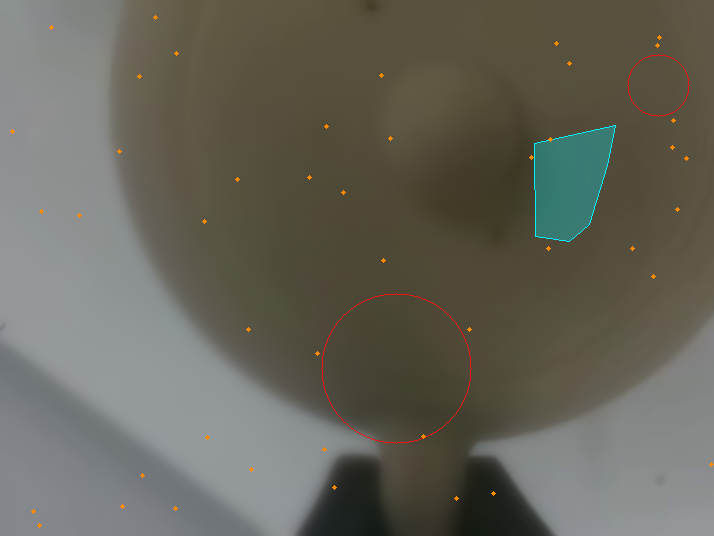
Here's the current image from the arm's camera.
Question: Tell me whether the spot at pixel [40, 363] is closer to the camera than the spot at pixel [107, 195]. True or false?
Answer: False.

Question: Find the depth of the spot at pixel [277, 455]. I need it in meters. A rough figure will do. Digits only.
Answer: 0.34

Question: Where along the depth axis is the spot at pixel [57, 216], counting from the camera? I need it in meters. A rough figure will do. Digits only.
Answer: 0.30

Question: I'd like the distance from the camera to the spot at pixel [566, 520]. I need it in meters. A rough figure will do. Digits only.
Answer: 0.33

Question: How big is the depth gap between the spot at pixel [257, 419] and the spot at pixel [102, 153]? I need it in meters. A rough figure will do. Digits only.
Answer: 0.05

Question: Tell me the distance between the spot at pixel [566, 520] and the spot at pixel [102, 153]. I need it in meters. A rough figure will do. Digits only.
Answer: 0.21

